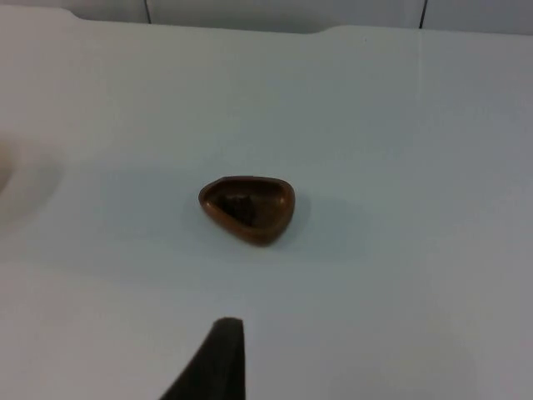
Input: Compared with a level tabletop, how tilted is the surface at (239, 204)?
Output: ~9 degrees
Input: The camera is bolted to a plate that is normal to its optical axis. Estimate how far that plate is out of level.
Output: ~42 degrees
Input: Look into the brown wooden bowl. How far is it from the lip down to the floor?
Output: ~1.6 centimeters
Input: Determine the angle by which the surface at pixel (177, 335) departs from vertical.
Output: ~90 degrees
